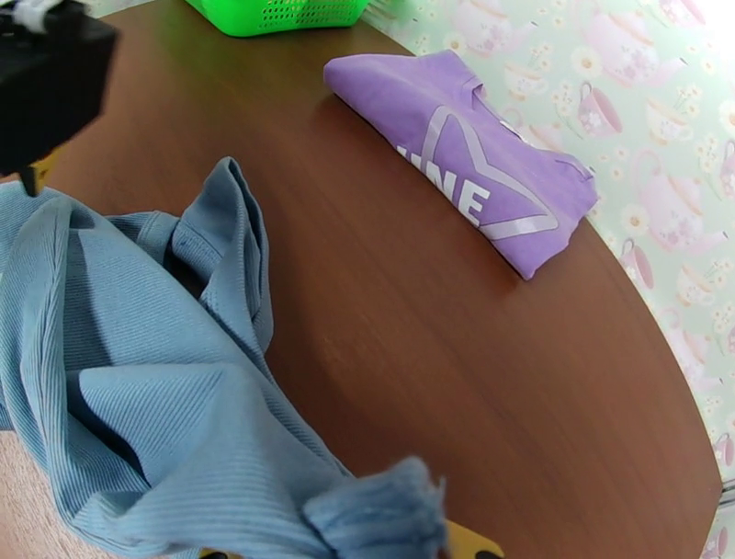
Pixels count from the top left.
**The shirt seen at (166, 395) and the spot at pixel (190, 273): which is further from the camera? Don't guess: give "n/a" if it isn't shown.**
the spot at pixel (190, 273)

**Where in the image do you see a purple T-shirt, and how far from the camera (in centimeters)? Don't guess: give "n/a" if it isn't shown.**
(477, 165), 27.1 cm

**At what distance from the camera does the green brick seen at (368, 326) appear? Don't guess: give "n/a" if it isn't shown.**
n/a

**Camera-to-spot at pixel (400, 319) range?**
roughly 23.8 cm

